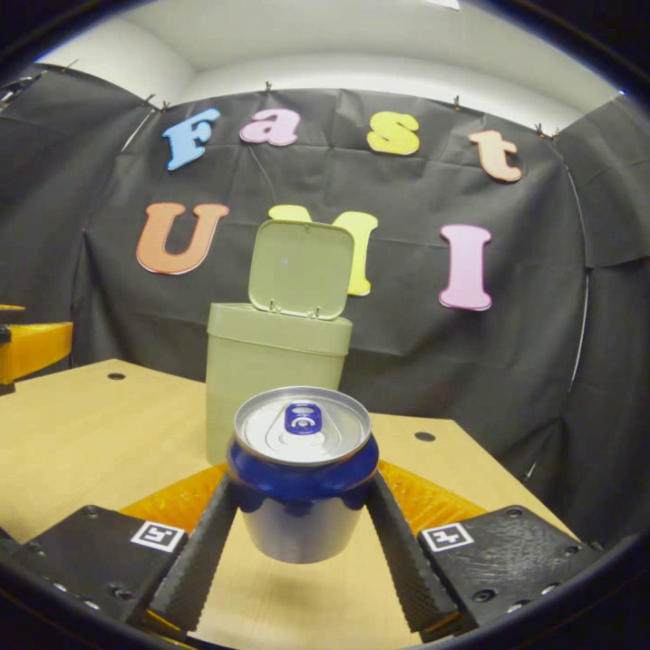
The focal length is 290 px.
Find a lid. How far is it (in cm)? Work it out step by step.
Location: (300, 261)
Edge pixels: (251, 261), (350, 275)
Span in the image = √((350 - 251)² + (275 - 261)²) = 100 px
Actual span ≈ 19.7 cm
Depth = focal length · actual span / span in the image = 290 · 19.7 / 100 = 57.1 cm
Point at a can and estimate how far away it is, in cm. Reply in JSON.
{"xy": [300, 451], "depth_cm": 9.5}
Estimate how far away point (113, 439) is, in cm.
42.0
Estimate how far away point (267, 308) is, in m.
0.564
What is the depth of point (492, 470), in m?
0.455
